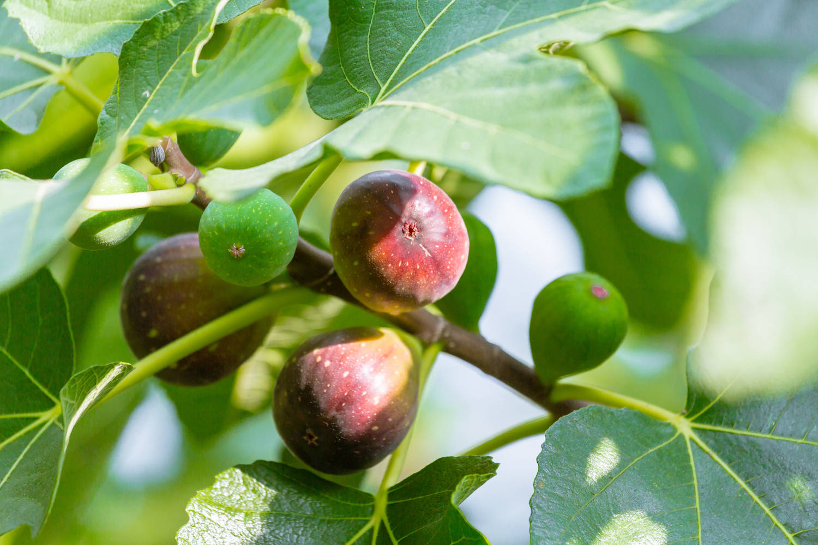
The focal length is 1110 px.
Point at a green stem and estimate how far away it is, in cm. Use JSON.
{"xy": [209, 335], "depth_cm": 40.0}
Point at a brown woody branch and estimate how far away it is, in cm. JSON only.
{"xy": [412, 324], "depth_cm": 42.5}
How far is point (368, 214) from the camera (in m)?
0.367
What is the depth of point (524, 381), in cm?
44.4
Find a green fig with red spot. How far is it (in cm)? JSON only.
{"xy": [576, 325], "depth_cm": 42.1}
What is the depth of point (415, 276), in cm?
37.0
